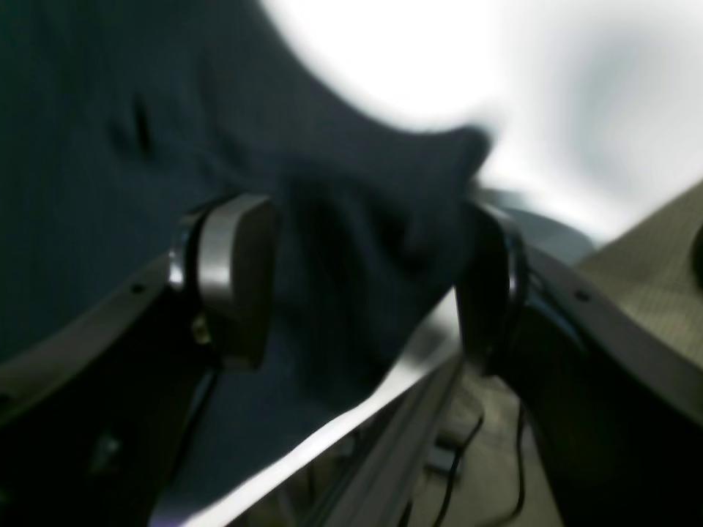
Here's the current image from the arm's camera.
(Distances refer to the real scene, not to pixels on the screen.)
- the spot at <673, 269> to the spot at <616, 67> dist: 801 mm
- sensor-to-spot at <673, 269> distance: 712 mm
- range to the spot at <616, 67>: 101 mm
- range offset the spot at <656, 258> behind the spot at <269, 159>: 585 mm
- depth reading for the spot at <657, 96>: 99 mm
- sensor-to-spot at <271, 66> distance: 127 mm
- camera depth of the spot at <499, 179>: 117 mm
